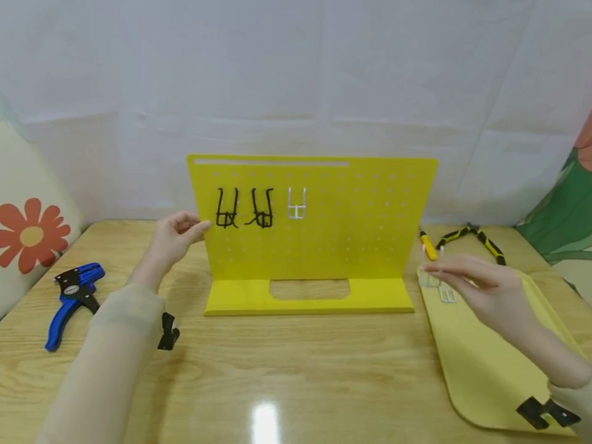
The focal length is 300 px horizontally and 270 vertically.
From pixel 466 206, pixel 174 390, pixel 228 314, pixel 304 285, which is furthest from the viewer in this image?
pixel 466 206

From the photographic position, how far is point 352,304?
0.529 metres

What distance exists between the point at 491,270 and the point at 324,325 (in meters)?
0.278

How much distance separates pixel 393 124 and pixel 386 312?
0.386 m

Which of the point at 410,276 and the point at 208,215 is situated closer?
the point at 208,215

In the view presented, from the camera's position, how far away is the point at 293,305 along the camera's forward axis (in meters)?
0.523

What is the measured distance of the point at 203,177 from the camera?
17.32 inches

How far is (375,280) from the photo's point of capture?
57.1 centimetres

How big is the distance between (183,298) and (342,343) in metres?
0.282

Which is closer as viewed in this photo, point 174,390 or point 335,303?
point 174,390

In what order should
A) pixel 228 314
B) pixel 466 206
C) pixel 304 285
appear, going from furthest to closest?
pixel 466 206 > pixel 304 285 > pixel 228 314

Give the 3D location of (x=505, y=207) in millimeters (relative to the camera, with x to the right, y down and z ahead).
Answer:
(479, -37, 665)

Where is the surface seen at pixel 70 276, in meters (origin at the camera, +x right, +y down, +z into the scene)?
(-0.396, 0.106, 0.546)

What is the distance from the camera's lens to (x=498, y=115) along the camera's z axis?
1.816 ft

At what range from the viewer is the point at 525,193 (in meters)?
0.636

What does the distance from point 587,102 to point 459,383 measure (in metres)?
0.588

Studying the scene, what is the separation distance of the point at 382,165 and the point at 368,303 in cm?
26.7

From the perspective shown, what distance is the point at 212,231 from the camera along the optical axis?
49.5cm

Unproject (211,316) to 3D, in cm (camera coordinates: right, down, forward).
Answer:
(-13.9, 17.2, 50.1)

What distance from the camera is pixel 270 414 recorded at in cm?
38.9

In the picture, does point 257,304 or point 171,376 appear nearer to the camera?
point 171,376

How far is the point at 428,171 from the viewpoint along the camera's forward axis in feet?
1.487

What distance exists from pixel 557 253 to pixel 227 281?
2.196ft
